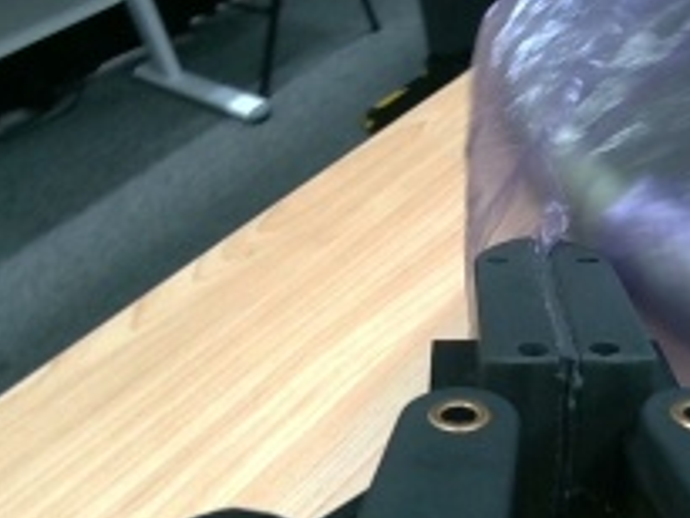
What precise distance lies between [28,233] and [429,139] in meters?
1.408

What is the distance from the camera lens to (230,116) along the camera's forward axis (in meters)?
1.915

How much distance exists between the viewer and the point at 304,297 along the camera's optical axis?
0.394m

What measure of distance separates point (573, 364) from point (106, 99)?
2174 mm

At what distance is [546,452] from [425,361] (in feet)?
0.859

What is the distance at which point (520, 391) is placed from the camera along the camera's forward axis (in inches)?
3.14

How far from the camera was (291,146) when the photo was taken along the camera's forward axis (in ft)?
5.778

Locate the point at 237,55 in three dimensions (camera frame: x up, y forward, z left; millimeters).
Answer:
(564, 2144, 285)

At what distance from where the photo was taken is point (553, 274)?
103mm

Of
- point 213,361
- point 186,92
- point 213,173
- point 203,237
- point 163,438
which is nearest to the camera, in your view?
point 163,438

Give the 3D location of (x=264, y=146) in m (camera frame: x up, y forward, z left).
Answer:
(0.262, 1.783, 0.178)

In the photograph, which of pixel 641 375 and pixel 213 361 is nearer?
pixel 641 375

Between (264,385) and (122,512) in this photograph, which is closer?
(122,512)

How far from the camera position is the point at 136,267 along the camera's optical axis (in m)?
1.536

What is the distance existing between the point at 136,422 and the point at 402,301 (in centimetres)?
13.7

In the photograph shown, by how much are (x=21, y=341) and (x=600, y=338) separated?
149.2cm

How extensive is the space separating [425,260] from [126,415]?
165mm

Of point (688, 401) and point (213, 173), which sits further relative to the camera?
point (213, 173)

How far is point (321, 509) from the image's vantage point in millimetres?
295

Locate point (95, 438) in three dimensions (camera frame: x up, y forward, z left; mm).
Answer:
(-82, 352, 110)

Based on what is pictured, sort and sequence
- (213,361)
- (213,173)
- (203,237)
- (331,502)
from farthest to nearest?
(213,173) > (203,237) > (213,361) > (331,502)

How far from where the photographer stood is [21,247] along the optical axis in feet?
5.467

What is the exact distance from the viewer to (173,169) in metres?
1.781
